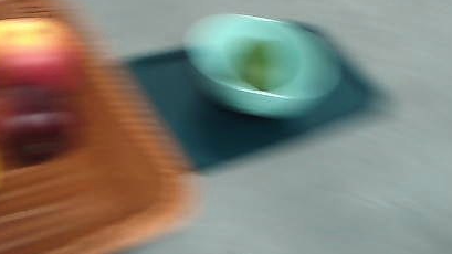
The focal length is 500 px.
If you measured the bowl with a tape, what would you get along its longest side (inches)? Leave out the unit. 6.7
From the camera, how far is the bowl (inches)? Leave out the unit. 19.5
